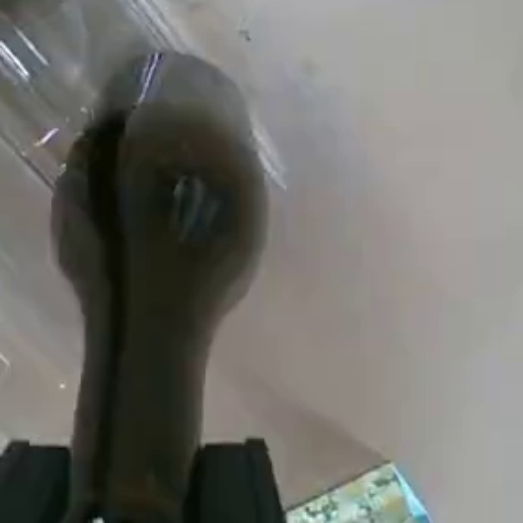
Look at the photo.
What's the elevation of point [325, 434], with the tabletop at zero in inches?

0 in

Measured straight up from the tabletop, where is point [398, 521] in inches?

2 in

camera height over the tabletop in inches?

16 in

